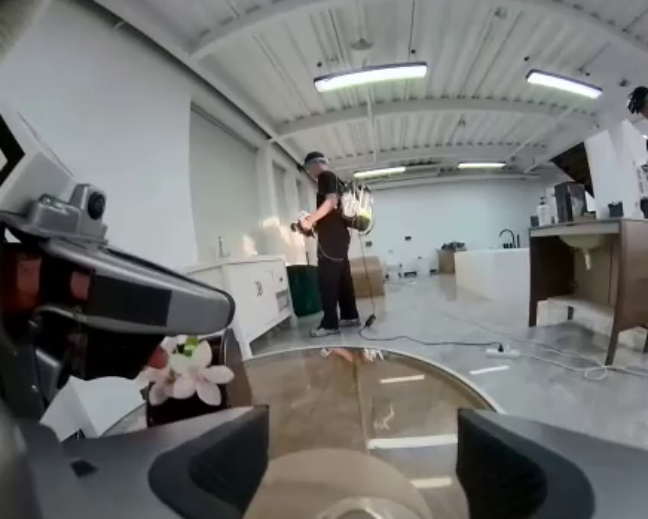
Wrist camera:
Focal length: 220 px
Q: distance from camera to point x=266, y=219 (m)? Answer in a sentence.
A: In this image, the depth of point x=266, y=219 is roughly 3.620 metres.
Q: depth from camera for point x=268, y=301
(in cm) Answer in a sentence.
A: Looking through the camera, point x=268, y=301 is about 212.8 centimetres away.
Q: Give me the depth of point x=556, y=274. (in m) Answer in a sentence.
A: The distance between the lens and point x=556, y=274 is 1.210 metres.
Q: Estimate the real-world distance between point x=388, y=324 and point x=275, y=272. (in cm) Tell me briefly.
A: Straight-line distance, point x=388, y=324 to point x=275, y=272: 128.4 centimetres.
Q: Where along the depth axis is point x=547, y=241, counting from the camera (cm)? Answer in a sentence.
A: The distance between the lens and point x=547, y=241 is 122.0 centimetres.
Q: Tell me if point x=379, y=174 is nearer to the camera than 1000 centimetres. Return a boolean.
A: true
